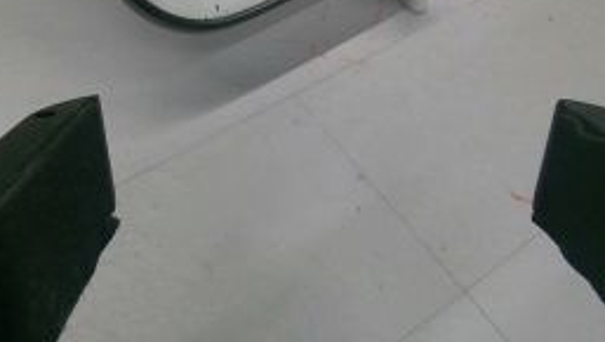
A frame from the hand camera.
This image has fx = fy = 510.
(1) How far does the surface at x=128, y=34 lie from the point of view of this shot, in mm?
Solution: Approx. 209 millimeters.
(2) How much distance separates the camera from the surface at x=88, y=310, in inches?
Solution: Approx. 5.9 inches.
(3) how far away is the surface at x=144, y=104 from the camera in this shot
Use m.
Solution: Approx. 0.190 meters.
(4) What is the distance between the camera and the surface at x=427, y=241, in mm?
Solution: Approx. 165 millimeters.
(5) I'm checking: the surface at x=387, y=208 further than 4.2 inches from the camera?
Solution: Yes.
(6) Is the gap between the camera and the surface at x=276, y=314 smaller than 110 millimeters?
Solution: No.
